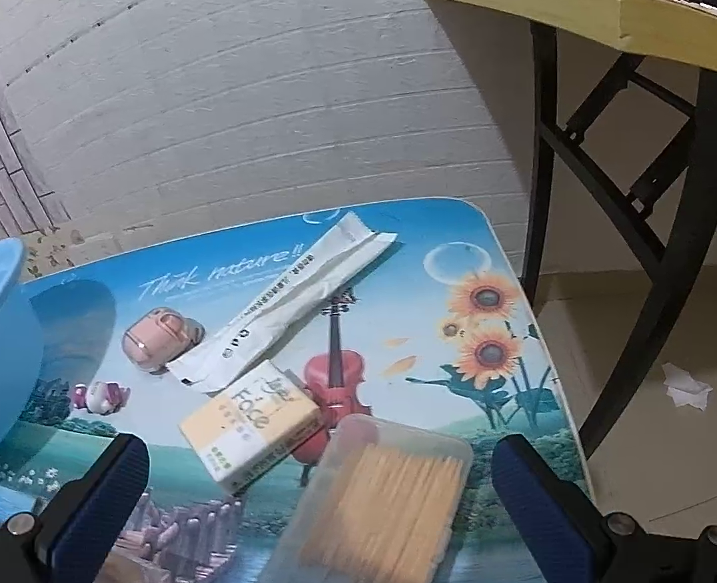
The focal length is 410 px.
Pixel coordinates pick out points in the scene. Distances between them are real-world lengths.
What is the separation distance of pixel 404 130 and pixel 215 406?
0.651 m

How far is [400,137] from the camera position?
0.726 m

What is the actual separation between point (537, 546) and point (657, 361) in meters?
0.981

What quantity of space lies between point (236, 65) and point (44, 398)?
625mm

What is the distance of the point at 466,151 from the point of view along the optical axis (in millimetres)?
737

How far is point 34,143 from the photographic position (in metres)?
0.687

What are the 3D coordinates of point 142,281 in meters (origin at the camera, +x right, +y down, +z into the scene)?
(-0.203, -0.011, 0.346)

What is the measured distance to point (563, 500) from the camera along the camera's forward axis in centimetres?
7.2

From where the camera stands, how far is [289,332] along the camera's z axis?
0.862ft

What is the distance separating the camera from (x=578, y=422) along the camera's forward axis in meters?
0.730

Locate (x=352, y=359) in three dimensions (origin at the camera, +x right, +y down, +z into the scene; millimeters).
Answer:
(-4, 40, 239)

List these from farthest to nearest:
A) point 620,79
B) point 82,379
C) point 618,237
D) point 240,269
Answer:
point 618,237, point 620,79, point 240,269, point 82,379

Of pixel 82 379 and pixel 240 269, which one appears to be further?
pixel 240 269

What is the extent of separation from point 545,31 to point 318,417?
59.9 cm

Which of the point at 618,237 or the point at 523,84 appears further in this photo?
the point at 618,237

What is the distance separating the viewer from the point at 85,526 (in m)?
0.060

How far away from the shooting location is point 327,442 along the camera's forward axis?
0.644 ft

